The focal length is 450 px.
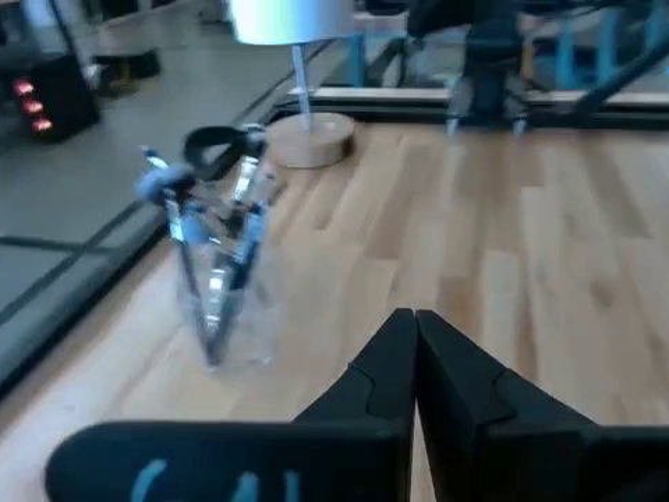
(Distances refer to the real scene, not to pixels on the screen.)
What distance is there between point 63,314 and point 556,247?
1.628 ft

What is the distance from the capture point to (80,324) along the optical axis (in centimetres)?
45.6

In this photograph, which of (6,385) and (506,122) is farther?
(506,122)

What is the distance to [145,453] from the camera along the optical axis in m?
0.04

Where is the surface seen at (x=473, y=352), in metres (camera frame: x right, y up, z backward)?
(0.025, -0.018, -0.079)

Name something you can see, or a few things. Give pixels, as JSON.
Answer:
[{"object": "small clear holder", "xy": [229, 310]}]

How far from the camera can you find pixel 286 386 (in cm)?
36.6

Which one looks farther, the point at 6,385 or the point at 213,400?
the point at 6,385

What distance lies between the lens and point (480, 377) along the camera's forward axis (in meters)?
0.07

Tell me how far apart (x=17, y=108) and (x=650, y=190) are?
3667 millimetres

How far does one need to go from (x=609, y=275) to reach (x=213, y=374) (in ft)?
1.25

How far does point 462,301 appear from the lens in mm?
417

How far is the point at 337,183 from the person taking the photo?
63.0cm

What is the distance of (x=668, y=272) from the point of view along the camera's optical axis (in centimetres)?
41.2

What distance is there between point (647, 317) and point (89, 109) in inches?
150.26

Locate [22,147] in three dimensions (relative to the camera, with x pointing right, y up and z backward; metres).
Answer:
(-2.082, 0.697, -3.240)

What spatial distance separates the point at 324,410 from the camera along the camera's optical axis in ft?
0.20

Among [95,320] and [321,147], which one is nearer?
[95,320]
